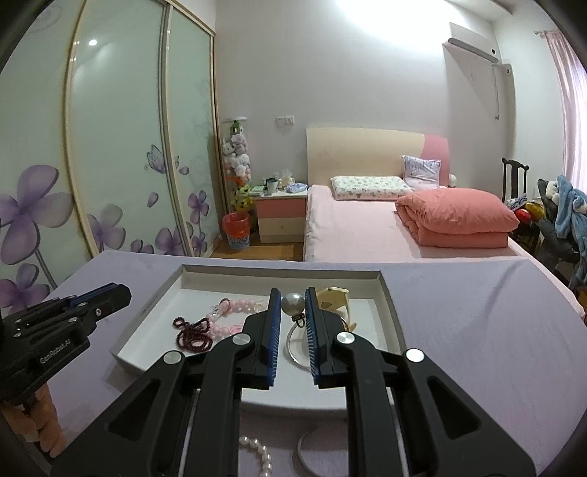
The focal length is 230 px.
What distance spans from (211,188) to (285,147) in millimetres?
808

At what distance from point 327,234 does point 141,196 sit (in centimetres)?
111.4

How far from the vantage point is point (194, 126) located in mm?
1598

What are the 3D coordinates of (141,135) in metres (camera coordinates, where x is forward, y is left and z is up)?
(1.030, 0.909, 0.617)

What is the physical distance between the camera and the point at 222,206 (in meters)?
2.290

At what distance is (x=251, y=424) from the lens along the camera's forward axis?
15.5 cm

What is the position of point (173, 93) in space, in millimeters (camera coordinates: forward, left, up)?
(1226, 871, 1059)

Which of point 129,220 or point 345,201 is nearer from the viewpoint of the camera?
point 129,220

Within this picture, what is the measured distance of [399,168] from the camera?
1953mm

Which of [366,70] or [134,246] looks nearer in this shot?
[134,246]

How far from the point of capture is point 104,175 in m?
0.795

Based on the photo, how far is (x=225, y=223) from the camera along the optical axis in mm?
1966

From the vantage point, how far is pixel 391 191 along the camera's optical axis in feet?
5.408

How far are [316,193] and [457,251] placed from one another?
4.096ft

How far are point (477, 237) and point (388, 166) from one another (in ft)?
4.080

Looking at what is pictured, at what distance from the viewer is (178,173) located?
1451 millimetres

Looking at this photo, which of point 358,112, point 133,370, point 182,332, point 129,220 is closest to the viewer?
point 133,370

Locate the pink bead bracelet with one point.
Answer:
(235, 306)
